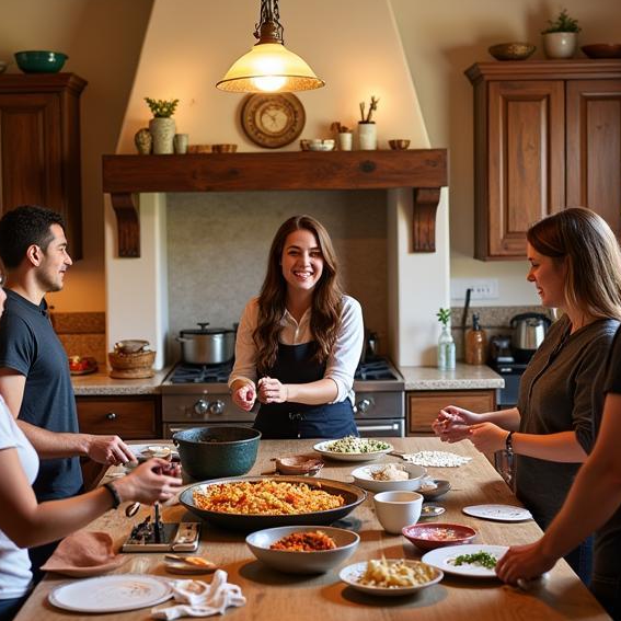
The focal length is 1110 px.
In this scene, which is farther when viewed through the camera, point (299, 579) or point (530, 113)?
point (530, 113)

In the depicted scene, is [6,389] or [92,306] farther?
[92,306]

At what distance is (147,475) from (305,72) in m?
1.71

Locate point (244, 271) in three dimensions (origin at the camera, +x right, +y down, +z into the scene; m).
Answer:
(-0.36, -0.21, 6.02)

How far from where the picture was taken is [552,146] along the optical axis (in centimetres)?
555

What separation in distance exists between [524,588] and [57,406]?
1435mm

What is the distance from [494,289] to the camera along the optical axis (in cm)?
597

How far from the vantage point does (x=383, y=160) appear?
5.33 m

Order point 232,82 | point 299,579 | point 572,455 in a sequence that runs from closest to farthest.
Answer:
point 299,579 < point 572,455 < point 232,82

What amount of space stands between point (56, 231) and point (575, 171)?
127 inches

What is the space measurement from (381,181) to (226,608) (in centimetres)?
351

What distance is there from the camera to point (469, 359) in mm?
5755

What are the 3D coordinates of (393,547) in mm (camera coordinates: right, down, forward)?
(183, 521, 2458)

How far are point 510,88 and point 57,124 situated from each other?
225cm

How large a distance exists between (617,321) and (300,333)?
52.2 inches

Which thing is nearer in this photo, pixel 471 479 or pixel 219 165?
pixel 471 479

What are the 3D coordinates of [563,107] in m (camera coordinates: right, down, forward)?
(1.25, -1.00, 5.52)

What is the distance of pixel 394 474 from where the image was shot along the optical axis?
9.52 feet

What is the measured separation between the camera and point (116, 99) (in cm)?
587

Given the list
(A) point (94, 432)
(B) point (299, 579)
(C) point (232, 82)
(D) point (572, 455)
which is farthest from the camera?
(A) point (94, 432)

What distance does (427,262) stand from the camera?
560 centimetres

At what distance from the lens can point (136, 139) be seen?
540 cm

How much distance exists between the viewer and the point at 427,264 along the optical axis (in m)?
5.60
